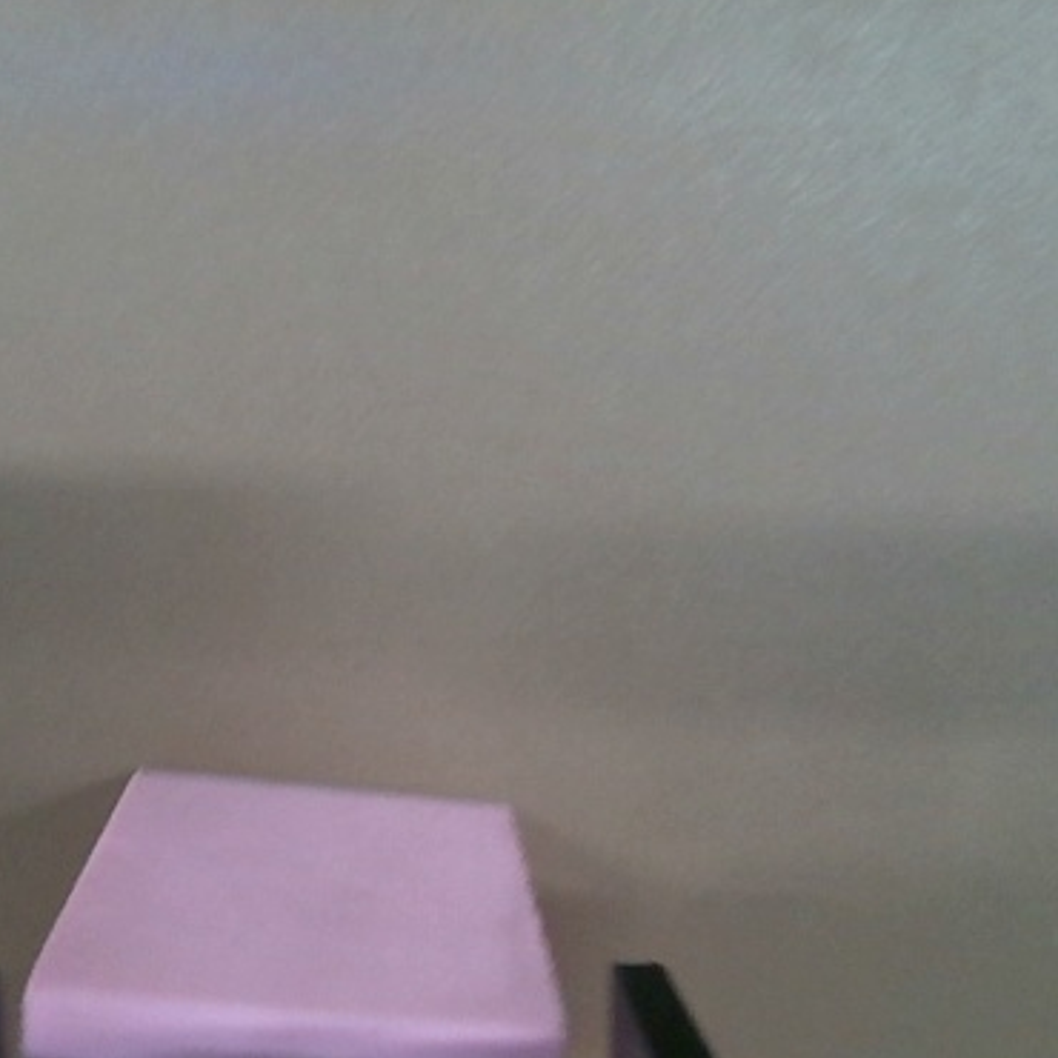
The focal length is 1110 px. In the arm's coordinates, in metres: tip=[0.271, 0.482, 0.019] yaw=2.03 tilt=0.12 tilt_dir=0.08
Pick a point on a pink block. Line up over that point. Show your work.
Pink block: at (293, 1042)
Spot straight below the gripper: (311, 987)
Gap right in the picture ≈ 0.002 m
Gap up in the picture ≈ 0.018 m (measured in the arm's xy plane; from this camera angle, the point appears below the landing spot)
Picture right, in the arm's axes = (cos(yaw), sin(yaw)) = (cos(2.03), sin(2.03)) = (-0.443, 0.896)
Picture up, in the arm's axes = (-sin(yaw), cos(yaw)) = (-0.896, -0.443)
Move = gap right × picture right + gap up × picture up = 0.002 × (-0.443, 0.896) + 0.018 × (-0.896, -0.443) = (-0.017, -0.006) m
New position = tip + move = (0.271, 0.482) + (-0.017, -0.006) = (0.254, 0.476) m
Length of the move = √((-0.017)² + (-0.006)²) = 0.018 m
Already lined up (within 0.02 m)? 0.018 < 0.02, so yes
